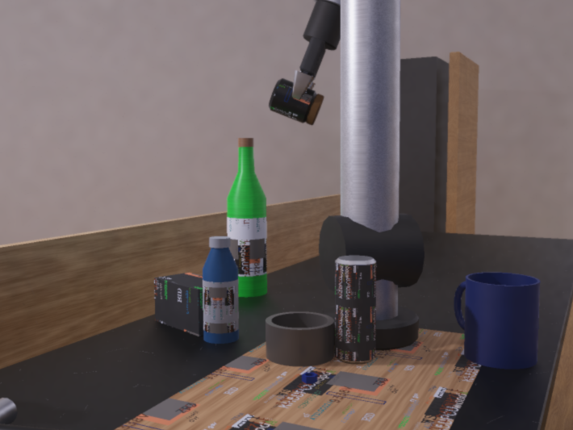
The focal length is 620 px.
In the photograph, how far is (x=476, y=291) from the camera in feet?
2.594

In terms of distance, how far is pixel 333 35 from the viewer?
3.822ft

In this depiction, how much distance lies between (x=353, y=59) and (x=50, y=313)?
2.200 feet

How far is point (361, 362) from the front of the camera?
31.18 inches

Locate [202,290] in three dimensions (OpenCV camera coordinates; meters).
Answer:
(-0.121, 0.109, 0.897)

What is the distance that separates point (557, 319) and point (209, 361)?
1.886 feet

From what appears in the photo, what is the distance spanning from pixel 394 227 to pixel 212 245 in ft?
0.849

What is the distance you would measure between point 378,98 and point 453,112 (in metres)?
1.919

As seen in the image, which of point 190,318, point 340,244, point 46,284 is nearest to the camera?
point 340,244

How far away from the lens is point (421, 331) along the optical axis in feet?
3.099

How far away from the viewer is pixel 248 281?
3.851 feet

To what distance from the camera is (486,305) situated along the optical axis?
0.781 metres

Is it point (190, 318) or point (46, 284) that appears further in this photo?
point (46, 284)

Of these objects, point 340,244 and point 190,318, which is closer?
point 340,244

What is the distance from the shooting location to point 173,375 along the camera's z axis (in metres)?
0.757

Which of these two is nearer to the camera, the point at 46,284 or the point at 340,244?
the point at 340,244

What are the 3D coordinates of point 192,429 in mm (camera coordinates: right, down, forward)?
(-92, 211, 606)

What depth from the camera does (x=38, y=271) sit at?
1.046 meters

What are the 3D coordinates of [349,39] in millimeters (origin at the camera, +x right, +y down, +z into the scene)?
(86, -242, 856)

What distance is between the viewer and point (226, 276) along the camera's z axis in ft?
2.880

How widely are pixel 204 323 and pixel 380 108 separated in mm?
393

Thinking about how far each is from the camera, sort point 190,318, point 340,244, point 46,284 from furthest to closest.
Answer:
point 46,284 → point 190,318 → point 340,244

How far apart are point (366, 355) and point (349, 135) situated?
0.983ft
